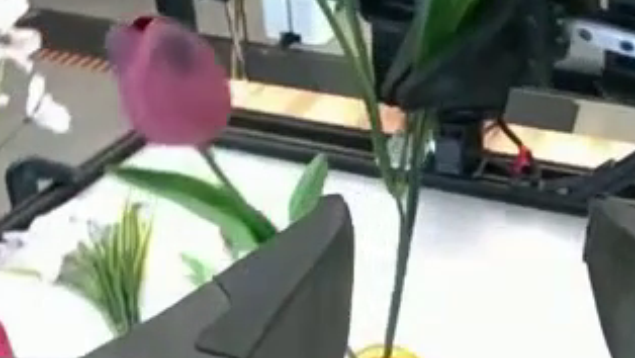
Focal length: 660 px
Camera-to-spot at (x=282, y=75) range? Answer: about 2.878 m
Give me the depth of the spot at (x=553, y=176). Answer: about 0.675 m
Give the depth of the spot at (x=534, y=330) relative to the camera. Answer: about 0.521 m
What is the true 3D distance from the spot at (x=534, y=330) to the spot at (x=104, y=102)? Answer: about 2.473 m
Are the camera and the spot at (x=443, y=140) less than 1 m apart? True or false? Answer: true
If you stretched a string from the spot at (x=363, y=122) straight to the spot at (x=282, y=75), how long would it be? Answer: about 2.116 m
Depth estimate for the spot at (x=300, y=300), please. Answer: about 0.076 m
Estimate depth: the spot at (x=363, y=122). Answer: about 0.807 m
